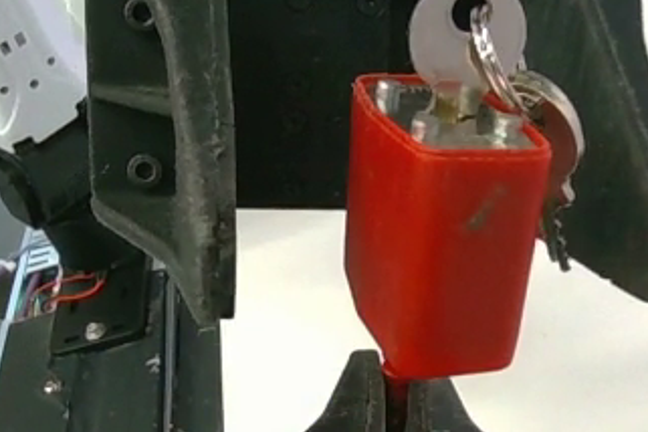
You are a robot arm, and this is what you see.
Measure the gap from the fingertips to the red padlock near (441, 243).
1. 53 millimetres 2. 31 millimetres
1
